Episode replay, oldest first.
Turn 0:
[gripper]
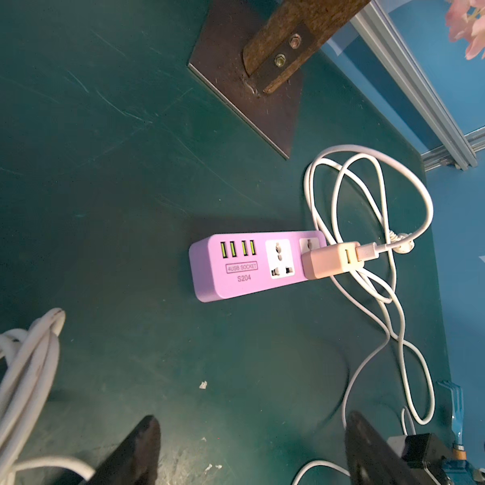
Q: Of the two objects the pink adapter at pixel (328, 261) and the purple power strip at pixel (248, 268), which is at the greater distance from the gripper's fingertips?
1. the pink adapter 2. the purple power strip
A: 1
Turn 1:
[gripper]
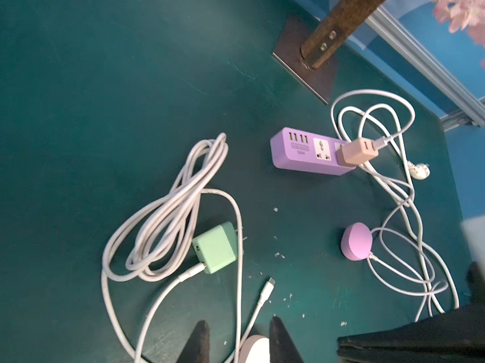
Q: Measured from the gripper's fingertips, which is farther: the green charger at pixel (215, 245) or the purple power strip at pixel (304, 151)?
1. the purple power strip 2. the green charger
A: 1
